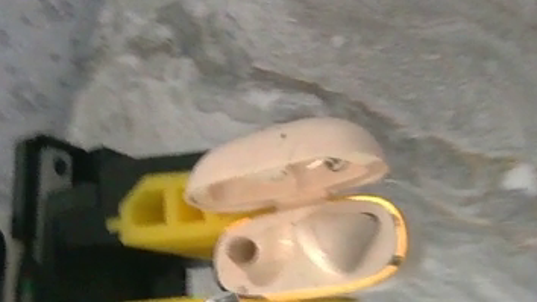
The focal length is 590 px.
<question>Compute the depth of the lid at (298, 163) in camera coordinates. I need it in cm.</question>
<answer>~13.7 centimeters</answer>
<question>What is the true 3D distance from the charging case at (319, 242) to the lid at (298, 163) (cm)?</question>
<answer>~1.9 centimeters</answer>
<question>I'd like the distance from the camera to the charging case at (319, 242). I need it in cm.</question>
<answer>~13.7 centimeters</answer>
